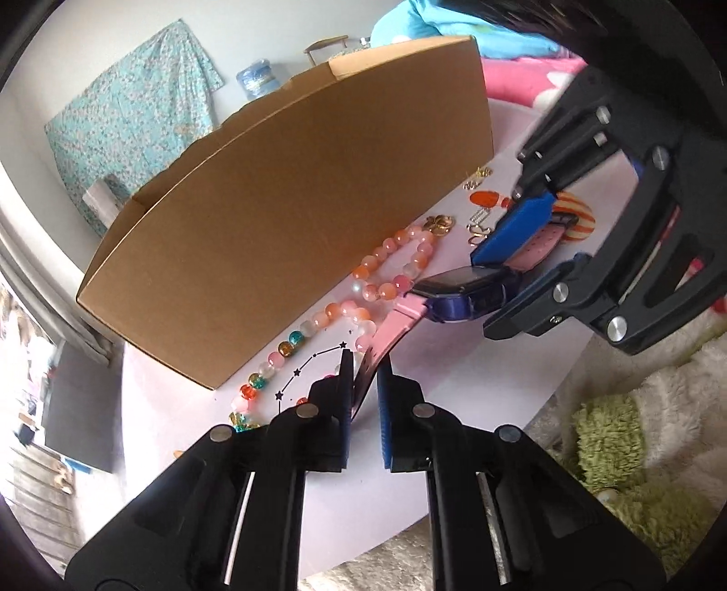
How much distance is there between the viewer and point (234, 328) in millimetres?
162

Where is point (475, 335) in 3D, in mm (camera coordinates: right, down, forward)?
(59, 24, 142)

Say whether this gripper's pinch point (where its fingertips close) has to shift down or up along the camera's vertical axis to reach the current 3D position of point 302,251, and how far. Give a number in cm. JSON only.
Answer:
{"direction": "up", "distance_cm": 5.8}

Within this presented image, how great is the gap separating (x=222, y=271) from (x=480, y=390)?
0.148 m

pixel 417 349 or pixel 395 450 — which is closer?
pixel 395 450

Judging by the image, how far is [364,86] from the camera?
127mm

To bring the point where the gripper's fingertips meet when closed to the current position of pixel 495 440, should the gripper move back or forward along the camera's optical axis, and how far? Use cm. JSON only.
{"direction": "back", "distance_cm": 6.4}

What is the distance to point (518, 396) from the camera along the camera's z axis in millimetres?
114

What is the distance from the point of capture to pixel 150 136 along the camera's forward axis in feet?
4.015

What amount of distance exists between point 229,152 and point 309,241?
72mm

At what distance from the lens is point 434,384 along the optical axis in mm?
134

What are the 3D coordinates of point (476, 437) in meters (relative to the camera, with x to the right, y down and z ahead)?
(0.032, 0.043, 0.070)

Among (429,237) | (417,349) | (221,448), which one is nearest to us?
(221,448)

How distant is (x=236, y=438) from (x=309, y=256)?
0.119 m

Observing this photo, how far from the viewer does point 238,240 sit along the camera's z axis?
0.443 feet

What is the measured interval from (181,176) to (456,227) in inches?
12.01

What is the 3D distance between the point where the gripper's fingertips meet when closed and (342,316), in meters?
0.054

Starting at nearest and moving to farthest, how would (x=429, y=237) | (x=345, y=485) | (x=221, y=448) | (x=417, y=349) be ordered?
(x=221, y=448), (x=345, y=485), (x=417, y=349), (x=429, y=237)

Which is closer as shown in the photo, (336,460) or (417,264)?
(336,460)

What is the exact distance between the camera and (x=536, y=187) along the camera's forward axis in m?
0.122

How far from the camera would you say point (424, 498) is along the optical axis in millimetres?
100

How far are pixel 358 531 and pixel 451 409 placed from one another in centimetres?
7.8

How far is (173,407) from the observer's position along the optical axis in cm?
17.9

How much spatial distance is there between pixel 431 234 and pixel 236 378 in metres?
0.172

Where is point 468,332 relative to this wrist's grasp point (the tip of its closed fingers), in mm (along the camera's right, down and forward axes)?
(56, -12, 14)

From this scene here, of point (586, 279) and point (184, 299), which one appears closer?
point (586, 279)

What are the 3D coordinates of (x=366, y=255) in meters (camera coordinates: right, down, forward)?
(0.000, -0.025, 0.198)
